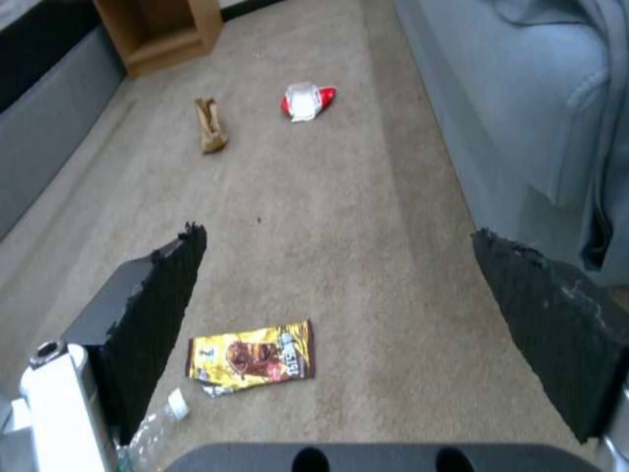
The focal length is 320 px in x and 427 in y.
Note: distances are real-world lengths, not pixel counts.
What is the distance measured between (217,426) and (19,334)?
21.49 inches

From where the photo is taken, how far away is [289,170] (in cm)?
78.4

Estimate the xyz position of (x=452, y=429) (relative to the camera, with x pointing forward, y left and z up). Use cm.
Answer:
(39.4, -17.2, -18.0)

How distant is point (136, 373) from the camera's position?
0.08 metres

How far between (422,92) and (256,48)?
0.78 m

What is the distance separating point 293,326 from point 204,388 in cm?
15.6

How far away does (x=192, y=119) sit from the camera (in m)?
1.08

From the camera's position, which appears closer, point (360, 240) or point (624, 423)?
point (624, 423)

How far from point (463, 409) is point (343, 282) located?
0.766ft

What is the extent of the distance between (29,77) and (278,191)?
1018 mm

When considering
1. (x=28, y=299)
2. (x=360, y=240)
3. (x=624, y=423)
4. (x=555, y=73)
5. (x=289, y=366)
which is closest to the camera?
(x=624, y=423)

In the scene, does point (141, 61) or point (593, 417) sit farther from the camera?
point (141, 61)

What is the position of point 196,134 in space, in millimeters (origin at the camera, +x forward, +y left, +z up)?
(1017, 377, 247)

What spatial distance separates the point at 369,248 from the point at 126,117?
1129mm

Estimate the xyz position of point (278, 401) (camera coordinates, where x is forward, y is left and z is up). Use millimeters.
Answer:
(469, 52, -182)

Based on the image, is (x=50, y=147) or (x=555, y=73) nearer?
(x=555, y=73)

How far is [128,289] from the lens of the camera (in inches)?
3.21

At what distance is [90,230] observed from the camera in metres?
0.85

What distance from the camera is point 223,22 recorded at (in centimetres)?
165.2

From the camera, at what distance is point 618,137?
0.24 metres

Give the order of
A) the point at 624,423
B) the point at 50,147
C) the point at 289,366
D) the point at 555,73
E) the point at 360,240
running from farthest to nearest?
the point at 50,147 → the point at 360,240 → the point at 289,366 → the point at 555,73 → the point at 624,423

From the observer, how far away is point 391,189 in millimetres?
660

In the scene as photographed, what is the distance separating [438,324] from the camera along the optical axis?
1.554 feet
